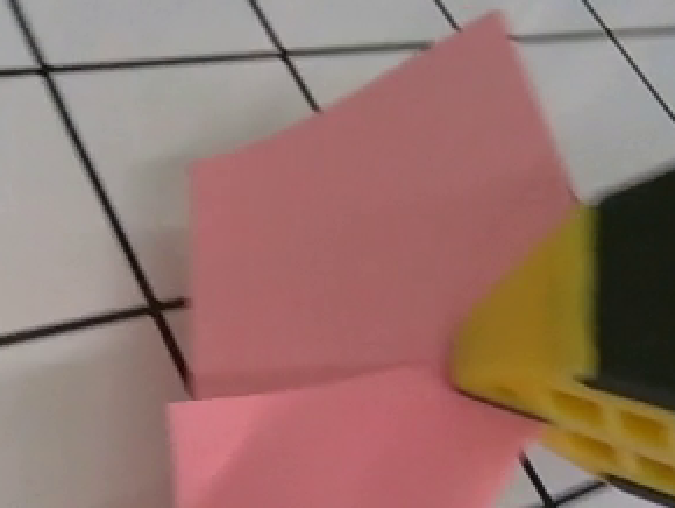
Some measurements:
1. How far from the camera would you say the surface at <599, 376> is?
152 mm
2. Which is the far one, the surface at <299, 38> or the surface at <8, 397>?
the surface at <299, 38>
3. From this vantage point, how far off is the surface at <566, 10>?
493 mm
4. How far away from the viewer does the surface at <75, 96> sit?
316 mm
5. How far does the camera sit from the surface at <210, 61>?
357 mm
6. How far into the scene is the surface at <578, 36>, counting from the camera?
482 mm
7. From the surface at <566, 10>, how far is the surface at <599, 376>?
375 mm
